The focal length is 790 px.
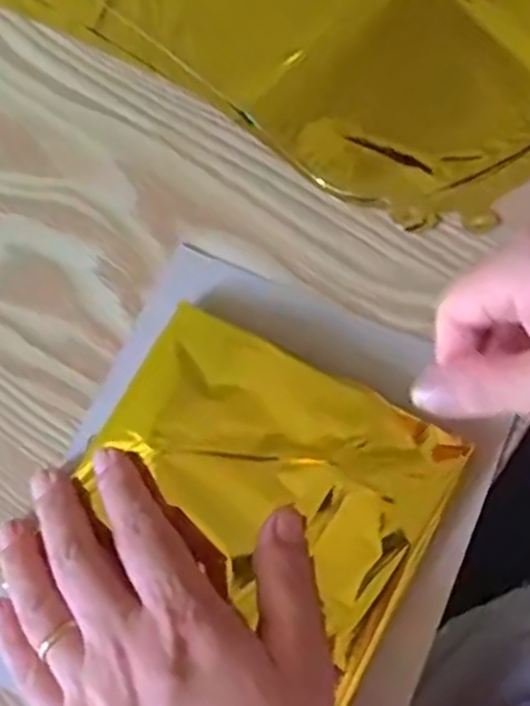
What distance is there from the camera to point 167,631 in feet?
0.86

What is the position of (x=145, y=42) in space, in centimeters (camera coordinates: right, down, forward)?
(-6.0, -15.7, 40.6)

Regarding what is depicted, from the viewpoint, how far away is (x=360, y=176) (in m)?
0.37

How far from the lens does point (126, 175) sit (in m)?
0.38

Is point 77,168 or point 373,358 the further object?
point 77,168

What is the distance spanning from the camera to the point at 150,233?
14.44 inches

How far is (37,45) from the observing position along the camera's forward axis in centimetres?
41.1

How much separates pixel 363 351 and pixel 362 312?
0.74 inches

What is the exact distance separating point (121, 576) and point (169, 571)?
21 millimetres

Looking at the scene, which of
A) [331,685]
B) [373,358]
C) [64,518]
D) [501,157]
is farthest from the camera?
[501,157]

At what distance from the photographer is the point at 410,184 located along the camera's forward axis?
364 mm

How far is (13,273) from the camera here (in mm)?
366

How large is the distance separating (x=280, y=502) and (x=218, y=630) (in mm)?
60

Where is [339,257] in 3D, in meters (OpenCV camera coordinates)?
(0.034, -0.043, 0.356)

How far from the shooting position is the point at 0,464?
334 millimetres

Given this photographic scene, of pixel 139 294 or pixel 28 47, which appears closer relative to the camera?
pixel 139 294

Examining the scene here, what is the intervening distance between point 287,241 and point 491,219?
0.09m

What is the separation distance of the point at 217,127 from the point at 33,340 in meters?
0.13

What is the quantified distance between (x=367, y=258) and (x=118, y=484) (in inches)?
5.80

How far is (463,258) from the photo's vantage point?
35.0cm

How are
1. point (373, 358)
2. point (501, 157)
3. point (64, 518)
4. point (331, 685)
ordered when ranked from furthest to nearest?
point (501, 157) → point (373, 358) → point (64, 518) → point (331, 685)

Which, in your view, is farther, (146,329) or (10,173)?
(10,173)

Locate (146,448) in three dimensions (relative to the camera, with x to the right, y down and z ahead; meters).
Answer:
(-0.048, 0.039, 0.322)
